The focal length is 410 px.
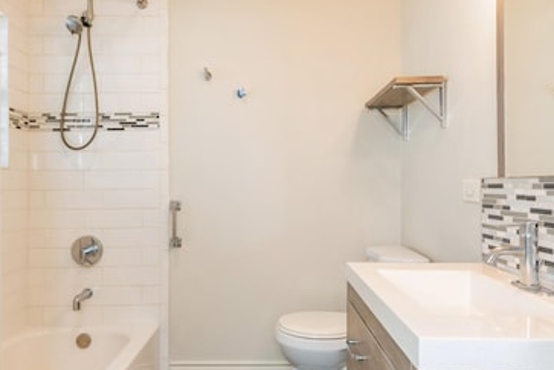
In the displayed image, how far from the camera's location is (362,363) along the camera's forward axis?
118 centimetres

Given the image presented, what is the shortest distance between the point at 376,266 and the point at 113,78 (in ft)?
6.18

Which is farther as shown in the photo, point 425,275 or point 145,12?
point 145,12

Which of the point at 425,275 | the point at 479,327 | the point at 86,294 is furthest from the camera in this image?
the point at 86,294

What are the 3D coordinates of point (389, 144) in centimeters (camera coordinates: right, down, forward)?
(66, -24, 242)

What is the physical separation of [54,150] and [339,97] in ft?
5.65

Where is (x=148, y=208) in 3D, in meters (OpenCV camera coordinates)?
(-0.77, 0.14, 2.40)

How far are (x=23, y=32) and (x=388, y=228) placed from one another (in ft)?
7.91

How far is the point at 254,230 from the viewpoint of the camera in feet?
7.95

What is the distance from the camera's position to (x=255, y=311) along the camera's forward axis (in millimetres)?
2414

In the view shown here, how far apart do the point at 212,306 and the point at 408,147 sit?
1.46 m

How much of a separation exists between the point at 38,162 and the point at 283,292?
1.64 m

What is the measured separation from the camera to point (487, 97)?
1.49 m

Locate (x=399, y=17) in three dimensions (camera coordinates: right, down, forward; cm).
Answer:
(72, -99, 244)

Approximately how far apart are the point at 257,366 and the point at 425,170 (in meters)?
1.47

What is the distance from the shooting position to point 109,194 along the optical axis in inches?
94.1

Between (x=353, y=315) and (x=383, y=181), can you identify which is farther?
(x=383, y=181)

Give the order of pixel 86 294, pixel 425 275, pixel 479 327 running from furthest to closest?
pixel 86 294 → pixel 425 275 → pixel 479 327

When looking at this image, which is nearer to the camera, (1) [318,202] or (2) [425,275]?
(2) [425,275]

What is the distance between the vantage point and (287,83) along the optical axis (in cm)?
243

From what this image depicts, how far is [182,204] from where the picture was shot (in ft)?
7.90

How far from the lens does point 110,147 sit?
2381 millimetres

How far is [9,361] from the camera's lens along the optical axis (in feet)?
6.77
